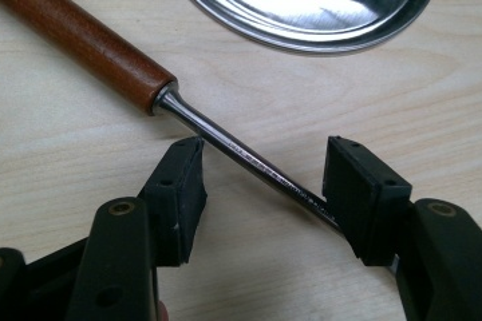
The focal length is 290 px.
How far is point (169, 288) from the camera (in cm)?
10.5
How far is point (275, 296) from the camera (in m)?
0.109
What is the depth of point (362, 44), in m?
0.131
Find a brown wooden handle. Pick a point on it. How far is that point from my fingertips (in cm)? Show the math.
Where the fingertips would meet: at (271, 165), depth ≈ 11.2 cm
Brown wooden handle: at (121, 66), depth ≈ 10.1 cm
Ahead = object depth - fingertip depth = 10.1 - 11.2 = -1.1 cm
Right of the fingertips ≈ -5.3 cm
Down from the fingertips ≈ -3.5 cm
Total distance = √(ahead² + right² + down²) = √((-1.1)² + (-5.3)² + (-3.5)²) = 6.4 cm
